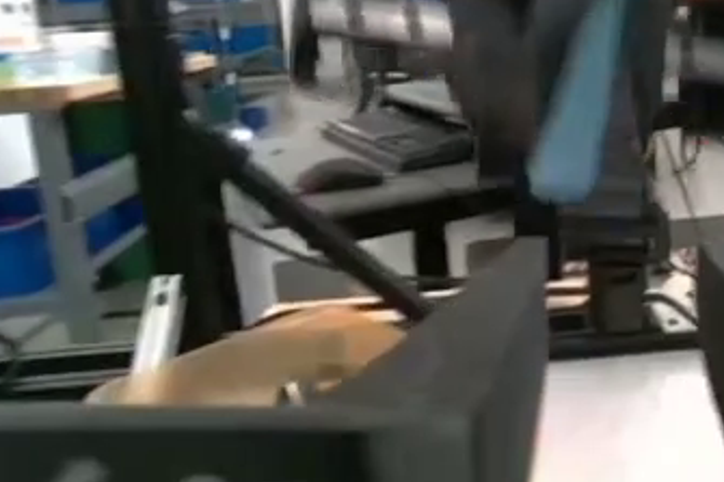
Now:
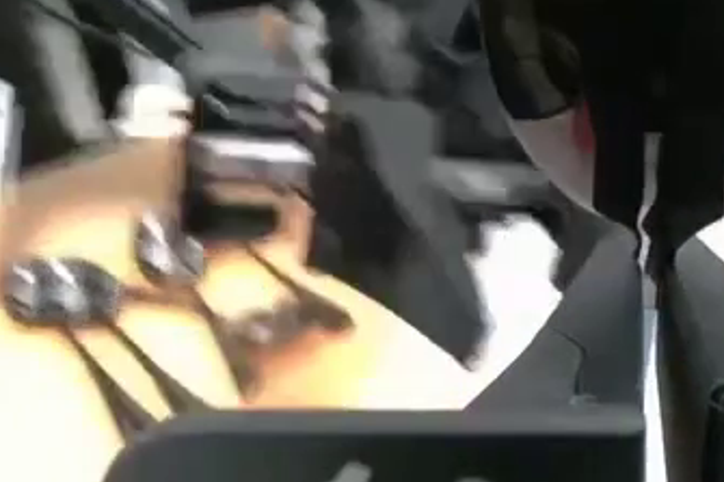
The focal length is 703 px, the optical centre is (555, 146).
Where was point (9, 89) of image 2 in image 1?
[176, 281]
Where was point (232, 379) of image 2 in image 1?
out of view
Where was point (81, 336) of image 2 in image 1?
out of view
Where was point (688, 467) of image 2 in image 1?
on the gripper
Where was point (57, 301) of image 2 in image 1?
hidden
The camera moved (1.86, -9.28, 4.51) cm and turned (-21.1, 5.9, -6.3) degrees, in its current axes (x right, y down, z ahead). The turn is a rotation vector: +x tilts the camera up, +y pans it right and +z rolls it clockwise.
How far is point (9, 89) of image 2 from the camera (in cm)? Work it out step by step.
Match in image 1: (176, 281)
Lens distortion: too large to triangulate
Estimated depth ≈ 47.6 cm
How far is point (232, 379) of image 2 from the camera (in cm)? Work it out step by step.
Match in image 1: out of view, so can't triangulate
Estimated depth ≈ 40.0 cm
